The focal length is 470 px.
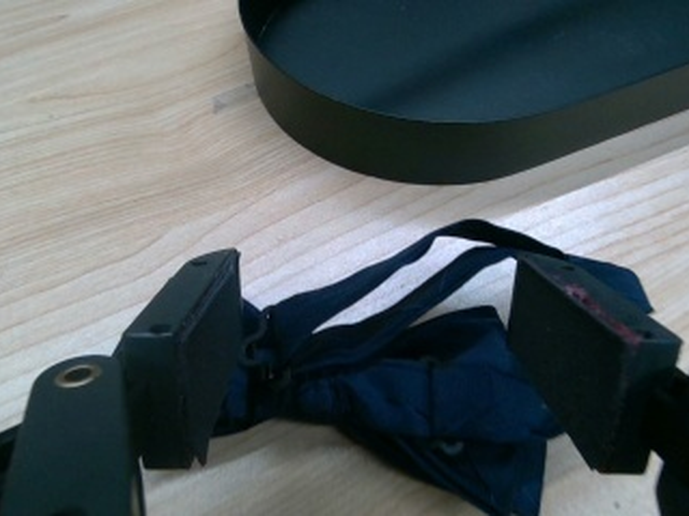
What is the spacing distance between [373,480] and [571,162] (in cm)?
13.2

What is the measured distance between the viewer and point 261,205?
0.544 ft

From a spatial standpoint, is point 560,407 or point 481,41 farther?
point 481,41

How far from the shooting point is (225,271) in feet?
0.292

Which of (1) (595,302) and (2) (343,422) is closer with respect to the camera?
(1) (595,302)

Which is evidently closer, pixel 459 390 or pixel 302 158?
pixel 459 390

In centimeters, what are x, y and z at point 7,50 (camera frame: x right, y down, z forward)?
(-15.8, -9.8, 21.4)

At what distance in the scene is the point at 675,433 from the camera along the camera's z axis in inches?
2.47

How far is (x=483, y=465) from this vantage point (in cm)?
11.0

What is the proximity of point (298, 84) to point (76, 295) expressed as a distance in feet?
0.326

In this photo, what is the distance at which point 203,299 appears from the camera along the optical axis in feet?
0.257

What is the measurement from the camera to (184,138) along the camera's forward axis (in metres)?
0.183

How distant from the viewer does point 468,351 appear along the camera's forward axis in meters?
0.119

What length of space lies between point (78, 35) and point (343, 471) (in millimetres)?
228

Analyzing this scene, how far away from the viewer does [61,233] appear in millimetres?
160

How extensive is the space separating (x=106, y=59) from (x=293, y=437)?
188 mm

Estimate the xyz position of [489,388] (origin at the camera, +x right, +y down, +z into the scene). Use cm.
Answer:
(3.5, 3.1, 11.3)
